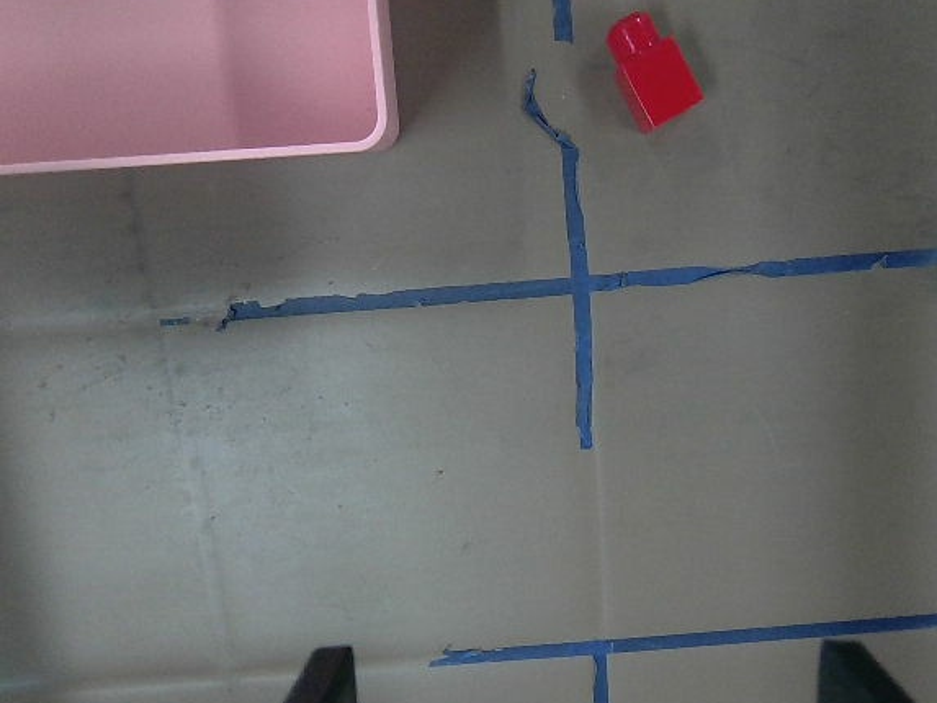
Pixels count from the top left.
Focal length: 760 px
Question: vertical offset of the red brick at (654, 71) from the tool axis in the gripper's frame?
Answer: up by 19.8 cm

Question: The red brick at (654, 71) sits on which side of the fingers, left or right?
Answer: right

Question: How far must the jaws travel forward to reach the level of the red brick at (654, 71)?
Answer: 25.5 cm

